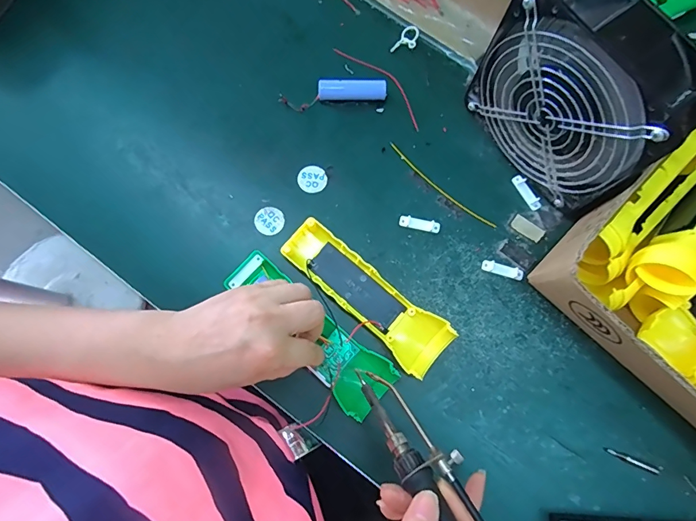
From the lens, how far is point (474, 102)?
0.401 m

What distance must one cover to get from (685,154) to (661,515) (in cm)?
29.9

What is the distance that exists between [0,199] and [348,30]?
49.73 inches

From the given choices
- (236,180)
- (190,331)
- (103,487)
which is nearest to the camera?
(103,487)

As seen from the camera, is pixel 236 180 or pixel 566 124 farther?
pixel 236 180

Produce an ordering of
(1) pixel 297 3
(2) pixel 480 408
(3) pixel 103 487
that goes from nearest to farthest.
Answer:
(3) pixel 103 487
(2) pixel 480 408
(1) pixel 297 3

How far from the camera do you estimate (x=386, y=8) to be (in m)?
0.445

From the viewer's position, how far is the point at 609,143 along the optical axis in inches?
11.76

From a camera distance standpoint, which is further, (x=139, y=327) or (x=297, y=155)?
(x=297, y=155)

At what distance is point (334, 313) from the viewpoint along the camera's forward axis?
37.6 centimetres

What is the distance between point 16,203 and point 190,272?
1188mm

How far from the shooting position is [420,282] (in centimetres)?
38.0

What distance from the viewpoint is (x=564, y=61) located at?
0.962ft

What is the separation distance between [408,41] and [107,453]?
435 mm

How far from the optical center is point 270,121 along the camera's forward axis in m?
0.409

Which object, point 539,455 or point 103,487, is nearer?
point 103,487

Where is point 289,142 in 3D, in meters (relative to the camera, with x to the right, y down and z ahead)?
(-0.057, -0.115, 0.406)

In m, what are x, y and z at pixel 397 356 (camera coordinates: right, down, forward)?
(0.041, 0.079, 0.344)

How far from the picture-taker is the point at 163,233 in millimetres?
385

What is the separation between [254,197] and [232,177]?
2.9 cm

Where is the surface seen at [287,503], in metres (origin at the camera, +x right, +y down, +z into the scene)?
(-0.039, 0.156, 0.268)

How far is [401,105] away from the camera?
420mm

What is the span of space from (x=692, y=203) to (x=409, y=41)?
300 mm
